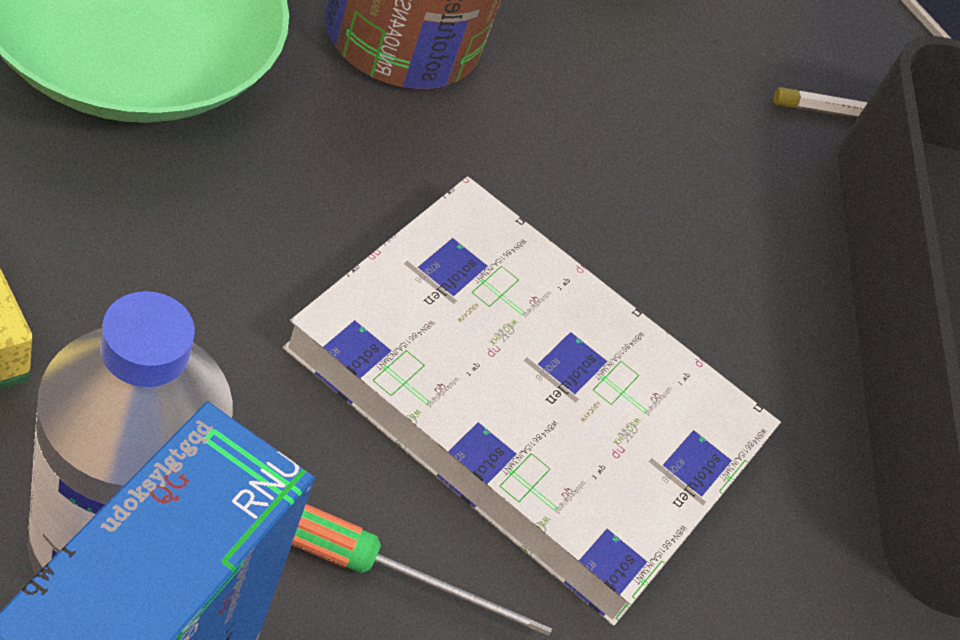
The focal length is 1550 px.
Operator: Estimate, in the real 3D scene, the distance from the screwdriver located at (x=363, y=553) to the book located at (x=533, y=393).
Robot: Roughly 11.5 centimetres
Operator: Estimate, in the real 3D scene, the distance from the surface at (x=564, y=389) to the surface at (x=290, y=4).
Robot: Roughly 28.1 centimetres
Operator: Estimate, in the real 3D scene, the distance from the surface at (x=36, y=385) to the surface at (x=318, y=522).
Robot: Roughly 13.8 centimetres
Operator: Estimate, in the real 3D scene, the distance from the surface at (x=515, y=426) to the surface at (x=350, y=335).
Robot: Roughly 8.5 centimetres
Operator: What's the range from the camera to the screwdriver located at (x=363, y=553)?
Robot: Roughly 64.3 centimetres
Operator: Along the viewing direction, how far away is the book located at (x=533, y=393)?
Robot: Roughly 70.6 centimetres
